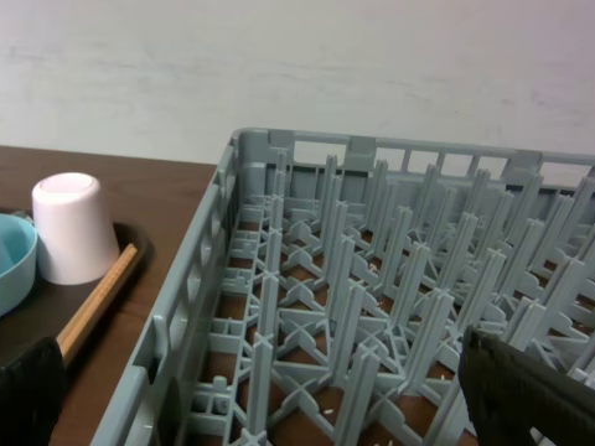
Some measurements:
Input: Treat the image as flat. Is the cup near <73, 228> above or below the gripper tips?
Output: above
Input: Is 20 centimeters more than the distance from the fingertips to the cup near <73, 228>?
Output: no
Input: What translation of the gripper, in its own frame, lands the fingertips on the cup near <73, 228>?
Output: 15.2 centimeters left, 7.5 centimeters down, 23.2 centimeters forward
